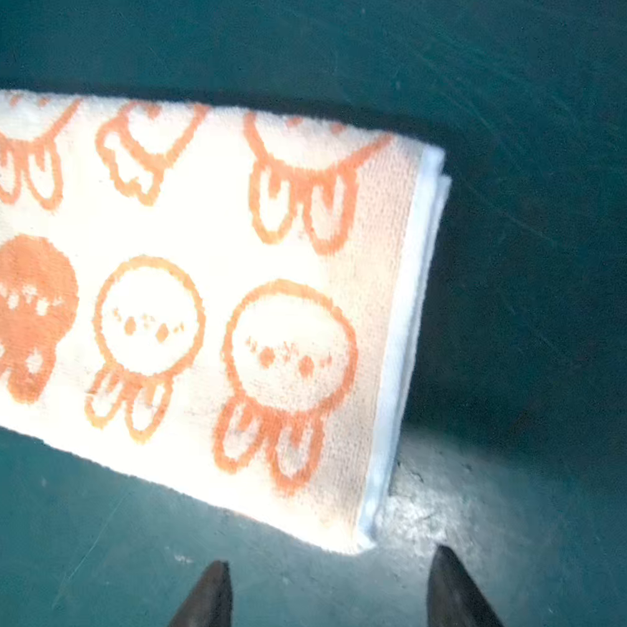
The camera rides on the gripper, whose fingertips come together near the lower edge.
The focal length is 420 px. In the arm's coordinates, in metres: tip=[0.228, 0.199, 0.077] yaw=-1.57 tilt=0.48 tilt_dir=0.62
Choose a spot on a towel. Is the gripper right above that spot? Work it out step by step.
Towel: at (136, 278)
Going straight down, the gripper lands at: (344, 498)
Gap right in the image ≈ -0.081 m
Gap up in the image ≈ 0.068 m
Image right, in the arm's axes = (cos(yaw), sin(yaw)) = (cos(-1.57), sin(-1.57)) = (0.001, -1.000)
Image up, in the arm's axes = (-sin(yaw), cos(yaw)) = (1.000, 0.001)
Move = gap right * image right + gap up * image up = -0.081 * (0.001, -1.000) + 0.068 * (1.000, 0.001) = (0.068, 0.081) m
New position = tip + move = (0.228, 0.199) + (0.068, 0.081) = (0.296, 0.280) m
Length of the move = sqrt(0.068^2 + 0.081^2) = 0.106 m
Lined up (within 0.02 m)? 0.106 >= 0.02, so no
